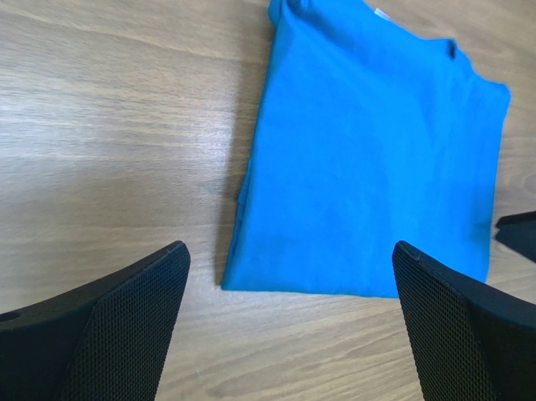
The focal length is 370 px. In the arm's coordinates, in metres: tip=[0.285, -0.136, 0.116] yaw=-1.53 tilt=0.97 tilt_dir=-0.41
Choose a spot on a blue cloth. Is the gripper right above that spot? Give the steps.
Blue cloth: pixel (373, 163)
Spot straight below the gripper: (212, 229)
Error right in the picture ≈ 0.113 m
Error up in the picture ≈ 0.045 m
Picture right, in the arm's axes = (cos(yaw), sin(yaw)) = (cos(-1.53), sin(-1.53)) = (0.041, -0.999)
Picture up, in the arm's axes = (-sin(yaw), cos(yaw)) = (0.999, 0.041)
Move = error right × picture right + error up × picture up = 0.113 × (0.041, -0.999) + 0.045 × (0.999, 0.041) = (0.050, -0.111) m
Goal = tip + move = (0.285, -0.136) + (0.050, -0.111) = (0.335, -0.247) m
Distance to move = √(0.050² + (-0.111)²) = 0.122 m
Lined up (within 0.02 m)? 0.122 ≥ 0.02, so no
